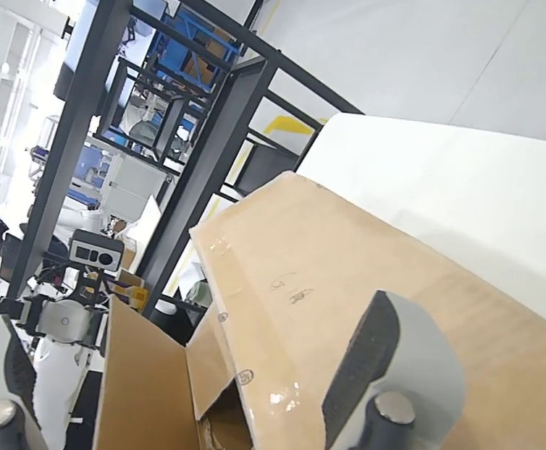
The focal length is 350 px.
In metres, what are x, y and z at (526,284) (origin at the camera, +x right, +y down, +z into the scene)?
(0.200, 0.049, 0.305)

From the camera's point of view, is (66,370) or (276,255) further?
(66,370)

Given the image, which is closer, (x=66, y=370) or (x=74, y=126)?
(x=66, y=370)

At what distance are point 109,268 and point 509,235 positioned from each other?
1.379 feet

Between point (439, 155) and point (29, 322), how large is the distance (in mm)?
499

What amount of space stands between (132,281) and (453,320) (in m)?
0.947

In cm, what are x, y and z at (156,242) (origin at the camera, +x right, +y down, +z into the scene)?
(-36.6, 6.4, 106.5)

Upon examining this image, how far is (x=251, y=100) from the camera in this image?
79.1cm

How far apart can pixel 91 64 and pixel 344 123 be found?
20.00 inches

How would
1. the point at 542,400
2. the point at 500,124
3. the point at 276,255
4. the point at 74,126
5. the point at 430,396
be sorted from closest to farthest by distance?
the point at 430,396
the point at 542,400
the point at 276,255
the point at 74,126
the point at 500,124

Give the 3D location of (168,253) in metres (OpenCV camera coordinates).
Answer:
(-0.260, 0.078, 0.842)

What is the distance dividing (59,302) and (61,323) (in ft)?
0.081

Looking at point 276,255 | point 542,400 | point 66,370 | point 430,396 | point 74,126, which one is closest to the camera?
point 430,396

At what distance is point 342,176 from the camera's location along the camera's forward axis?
58.9 centimetres

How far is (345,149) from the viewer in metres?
0.616

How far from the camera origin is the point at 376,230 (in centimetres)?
23.0

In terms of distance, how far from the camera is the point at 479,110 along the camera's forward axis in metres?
1.196

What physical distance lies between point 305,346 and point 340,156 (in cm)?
47.8

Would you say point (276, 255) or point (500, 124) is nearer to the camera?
point (276, 255)

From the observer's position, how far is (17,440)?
0.057 meters

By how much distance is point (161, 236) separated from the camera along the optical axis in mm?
1062

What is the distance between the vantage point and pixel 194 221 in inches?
32.19

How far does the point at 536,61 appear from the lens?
1.093 metres
